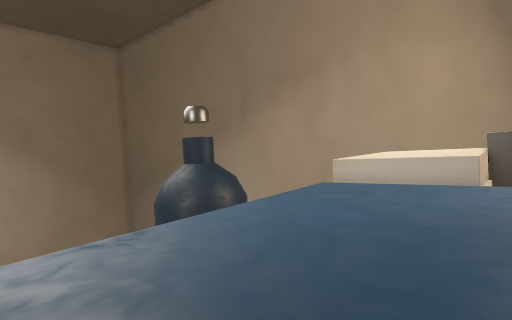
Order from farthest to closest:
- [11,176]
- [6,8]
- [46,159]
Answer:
[46,159] > [11,176] > [6,8]

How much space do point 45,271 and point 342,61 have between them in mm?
2002

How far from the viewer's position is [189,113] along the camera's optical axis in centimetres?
115.4

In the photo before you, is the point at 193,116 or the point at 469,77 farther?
the point at 469,77

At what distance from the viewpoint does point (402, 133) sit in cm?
175.5

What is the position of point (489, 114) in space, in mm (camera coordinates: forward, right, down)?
(1502, 1138, -222)

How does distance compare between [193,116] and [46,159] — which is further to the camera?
[46,159]

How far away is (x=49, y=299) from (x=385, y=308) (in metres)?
0.17

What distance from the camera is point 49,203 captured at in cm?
310.5

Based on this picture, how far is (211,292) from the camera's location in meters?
0.16

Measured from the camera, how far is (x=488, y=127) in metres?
1.51

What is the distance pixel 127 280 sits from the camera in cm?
17.9

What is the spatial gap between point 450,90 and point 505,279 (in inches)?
68.66

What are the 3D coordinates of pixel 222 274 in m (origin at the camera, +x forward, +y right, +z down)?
(0.180, -0.020, 0.067)

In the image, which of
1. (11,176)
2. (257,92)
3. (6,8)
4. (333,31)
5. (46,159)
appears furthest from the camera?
(46,159)

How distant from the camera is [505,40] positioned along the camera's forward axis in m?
1.45

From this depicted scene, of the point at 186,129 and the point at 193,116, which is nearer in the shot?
the point at 193,116

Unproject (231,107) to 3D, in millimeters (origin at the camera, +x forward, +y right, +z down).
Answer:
(2578, -205, -439)

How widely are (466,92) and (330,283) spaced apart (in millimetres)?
1776

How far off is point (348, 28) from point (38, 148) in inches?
119.34

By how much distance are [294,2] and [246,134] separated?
3.331 ft

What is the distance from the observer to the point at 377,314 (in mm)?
129

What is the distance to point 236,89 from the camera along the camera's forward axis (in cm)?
253.0
